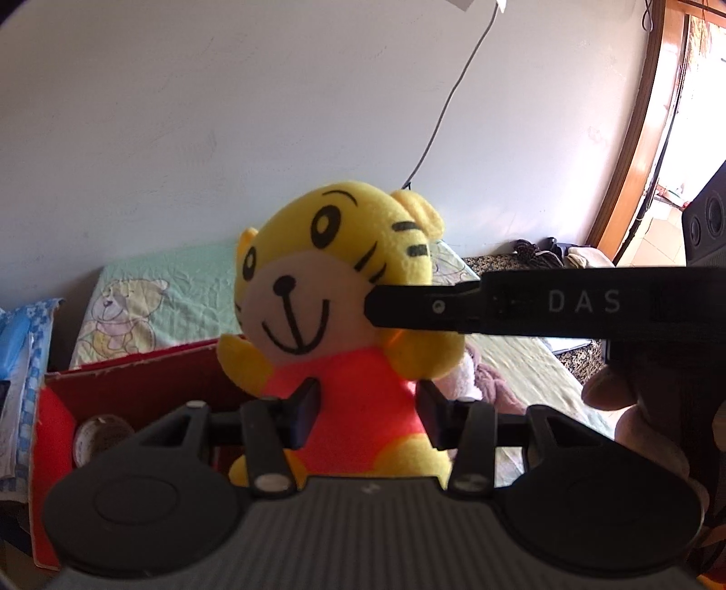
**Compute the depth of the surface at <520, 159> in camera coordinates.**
roughly 86 centimeters

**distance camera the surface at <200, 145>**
roughly 51 centimeters

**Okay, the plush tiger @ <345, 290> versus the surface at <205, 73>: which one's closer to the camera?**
the plush tiger @ <345, 290>

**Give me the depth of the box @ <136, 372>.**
roughly 25 centimeters

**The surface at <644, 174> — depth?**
roughly 110 centimeters

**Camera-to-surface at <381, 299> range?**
roughly 14 centimeters

